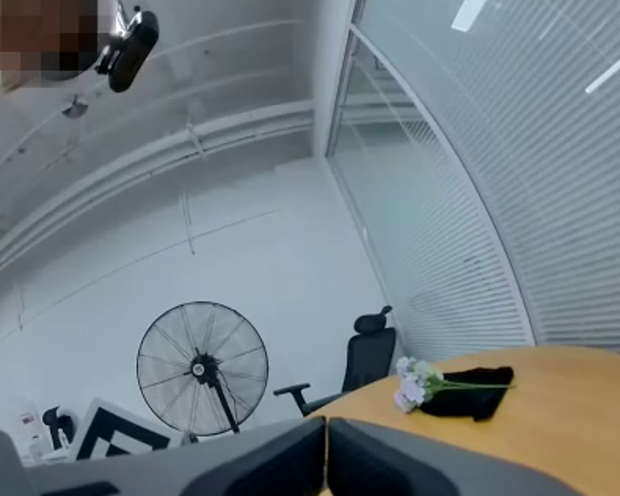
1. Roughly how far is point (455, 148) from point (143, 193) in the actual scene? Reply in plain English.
The distance separating point (455, 148) and point (143, 193) is roughly 2.64 metres.
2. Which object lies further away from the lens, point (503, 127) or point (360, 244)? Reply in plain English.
Measured from the camera, the farther of point (503, 127) and point (360, 244) is point (360, 244).
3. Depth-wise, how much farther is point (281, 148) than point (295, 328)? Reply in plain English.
How much farther point (281, 148) is than point (295, 328) from the camera: 0.69 metres.
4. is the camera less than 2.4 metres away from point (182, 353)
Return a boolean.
True
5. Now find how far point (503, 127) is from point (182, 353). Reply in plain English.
The Euclidean distance from point (182, 353) to point (503, 127) measures 1.76 metres.
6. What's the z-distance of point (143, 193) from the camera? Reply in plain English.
The distance between the lens and point (143, 193) is 2.20 metres.
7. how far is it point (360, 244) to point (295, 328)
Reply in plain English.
The distance from point (360, 244) to point (295, 328) is 0.91 metres.
